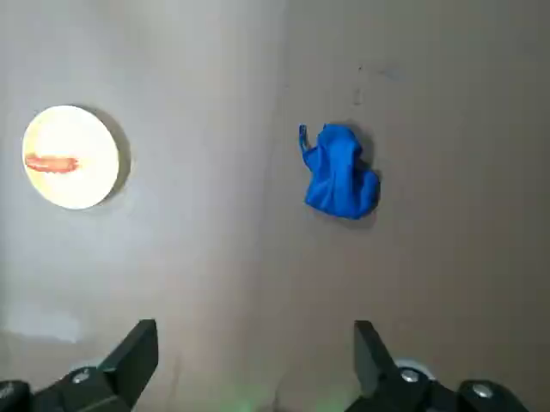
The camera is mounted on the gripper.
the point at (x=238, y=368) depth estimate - 66 cm.
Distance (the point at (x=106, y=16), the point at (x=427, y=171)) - 61 cm.
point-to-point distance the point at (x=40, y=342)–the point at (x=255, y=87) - 68 cm.
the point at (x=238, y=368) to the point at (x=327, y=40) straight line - 62 cm.
